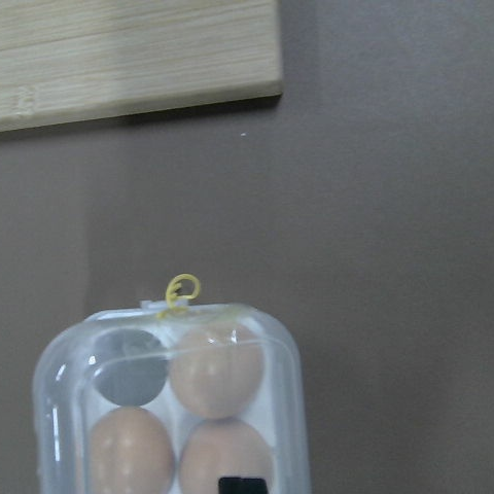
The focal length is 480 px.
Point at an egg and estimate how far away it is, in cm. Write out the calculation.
Position in the image: (132, 457)
Edge pixels: (90, 450), (172, 450)
Span in pixels = 172 - 90 = 82 px
Physical span: about 3.7 cm
Distance = focal length * physical span / span in pixels = 480 * 3.7 / 82 = 21.7 cm
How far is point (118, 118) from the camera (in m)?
0.275
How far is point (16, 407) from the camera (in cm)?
28.6
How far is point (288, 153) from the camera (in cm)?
25.0
